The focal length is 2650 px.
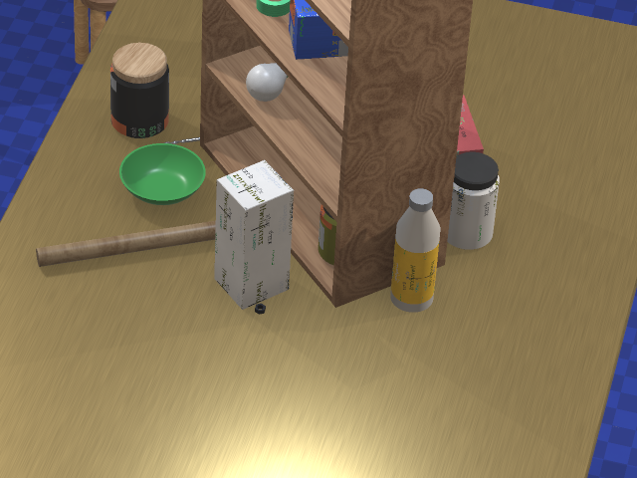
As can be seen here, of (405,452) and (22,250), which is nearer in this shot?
(405,452)

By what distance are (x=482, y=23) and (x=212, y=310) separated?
0.73 metres

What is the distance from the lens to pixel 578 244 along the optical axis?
3583 millimetres

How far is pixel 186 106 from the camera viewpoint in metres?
3.76

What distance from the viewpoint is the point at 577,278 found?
11.596ft

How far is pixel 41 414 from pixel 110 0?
4.930 feet

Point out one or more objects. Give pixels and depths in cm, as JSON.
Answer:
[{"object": "bowl", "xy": [162, 173], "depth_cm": 364.4}, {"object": "hammer", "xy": [125, 243], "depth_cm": 351.3}]

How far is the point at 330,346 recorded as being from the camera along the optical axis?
3422 millimetres

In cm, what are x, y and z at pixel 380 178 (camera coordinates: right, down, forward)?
(7.9, -7.6, 335.6)

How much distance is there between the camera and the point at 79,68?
5245 mm

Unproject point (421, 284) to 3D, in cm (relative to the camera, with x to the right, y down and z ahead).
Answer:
(13.4, 5.9, 344.0)

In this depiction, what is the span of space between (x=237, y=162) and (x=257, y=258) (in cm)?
27.8

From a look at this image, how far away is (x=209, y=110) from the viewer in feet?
11.96

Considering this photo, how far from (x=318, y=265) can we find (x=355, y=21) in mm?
472

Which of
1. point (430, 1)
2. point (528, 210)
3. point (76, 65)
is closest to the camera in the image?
point (430, 1)

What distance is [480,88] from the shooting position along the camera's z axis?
3.81 meters

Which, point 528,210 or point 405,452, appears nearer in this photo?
point 405,452

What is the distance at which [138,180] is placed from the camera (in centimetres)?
362.8
